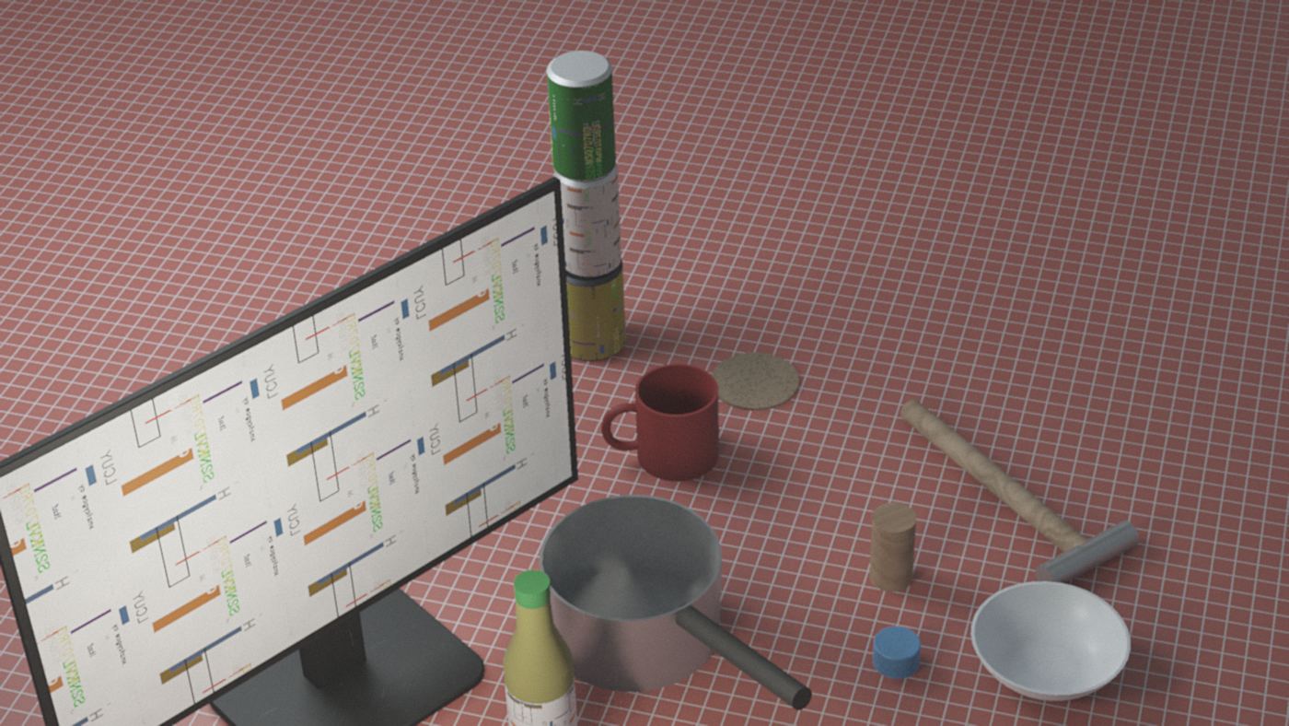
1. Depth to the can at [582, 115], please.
Approximately 2.32 m.
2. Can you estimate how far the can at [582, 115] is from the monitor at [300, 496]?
Approximately 0.55 m.
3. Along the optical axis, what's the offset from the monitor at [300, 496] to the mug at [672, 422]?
Approximately 0.33 m.
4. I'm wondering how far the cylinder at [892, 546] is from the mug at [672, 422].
Approximately 0.27 m.
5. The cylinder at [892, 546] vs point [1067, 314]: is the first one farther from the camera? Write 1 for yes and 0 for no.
0
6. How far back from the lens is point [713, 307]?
Approximately 2.58 m.
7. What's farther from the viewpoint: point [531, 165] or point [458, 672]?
Point [531, 165].
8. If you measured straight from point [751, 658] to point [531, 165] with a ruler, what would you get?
Approximately 0.98 m.
